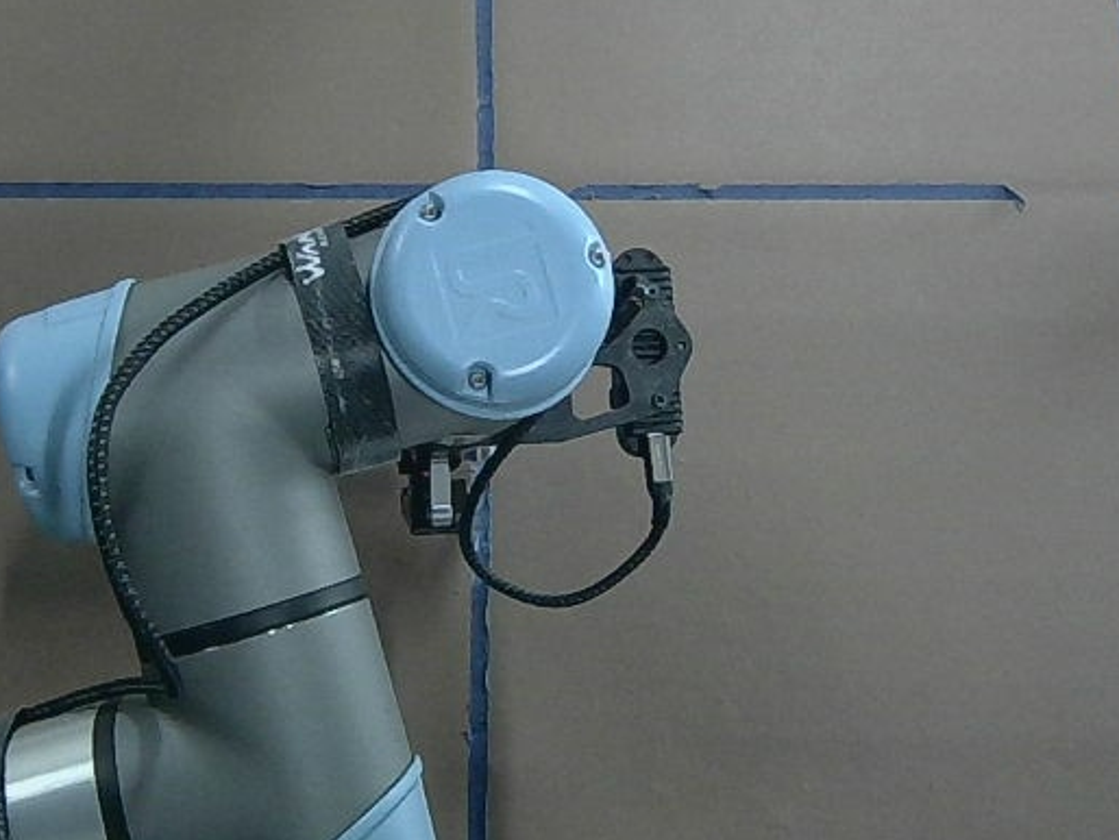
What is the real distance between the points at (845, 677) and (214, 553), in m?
0.448
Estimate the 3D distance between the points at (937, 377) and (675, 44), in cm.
25.8
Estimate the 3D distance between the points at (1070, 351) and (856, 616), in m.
0.201
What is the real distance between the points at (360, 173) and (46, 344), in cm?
46.2
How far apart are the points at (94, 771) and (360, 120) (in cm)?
53.1
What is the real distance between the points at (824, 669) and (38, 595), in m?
0.419
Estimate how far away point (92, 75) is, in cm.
92.5
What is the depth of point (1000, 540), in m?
0.825
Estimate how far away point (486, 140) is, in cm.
91.1
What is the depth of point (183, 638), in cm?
45.8
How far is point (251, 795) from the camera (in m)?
0.451
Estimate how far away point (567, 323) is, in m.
0.443
